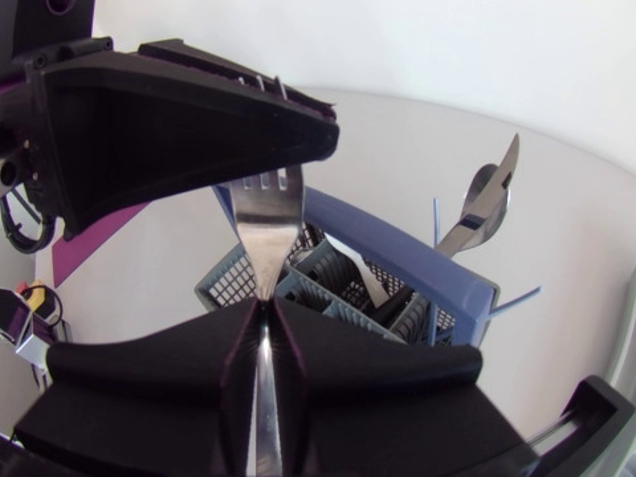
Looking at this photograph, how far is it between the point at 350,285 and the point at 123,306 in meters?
0.380

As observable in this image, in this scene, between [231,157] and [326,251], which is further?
[326,251]

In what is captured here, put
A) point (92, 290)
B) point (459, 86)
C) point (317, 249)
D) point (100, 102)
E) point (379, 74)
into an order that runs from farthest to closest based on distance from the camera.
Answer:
point (379, 74) > point (459, 86) > point (92, 290) > point (317, 249) > point (100, 102)

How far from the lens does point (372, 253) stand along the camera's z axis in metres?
0.126

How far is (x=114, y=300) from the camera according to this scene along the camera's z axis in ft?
1.441

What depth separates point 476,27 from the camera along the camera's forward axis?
42.0 centimetres

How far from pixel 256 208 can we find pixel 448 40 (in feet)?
2.065

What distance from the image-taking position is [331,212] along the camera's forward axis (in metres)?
0.142

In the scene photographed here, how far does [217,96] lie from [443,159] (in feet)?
1.627

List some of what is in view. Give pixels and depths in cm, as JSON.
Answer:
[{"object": "basket", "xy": [235, 281], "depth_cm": 29.4}, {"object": "fork", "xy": [263, 227], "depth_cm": 10.1}]

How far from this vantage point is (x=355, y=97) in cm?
73.3

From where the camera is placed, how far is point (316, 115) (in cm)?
7.5

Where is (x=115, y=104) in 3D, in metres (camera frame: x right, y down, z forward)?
(-0.052, -0.036, 0.060)

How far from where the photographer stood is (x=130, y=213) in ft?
2.032

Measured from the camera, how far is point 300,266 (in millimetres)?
268

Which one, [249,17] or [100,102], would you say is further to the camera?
[249,17]

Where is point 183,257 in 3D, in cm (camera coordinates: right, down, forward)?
(-22.5, 3.4, 47.2)

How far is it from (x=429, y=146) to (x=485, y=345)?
371 millimetres
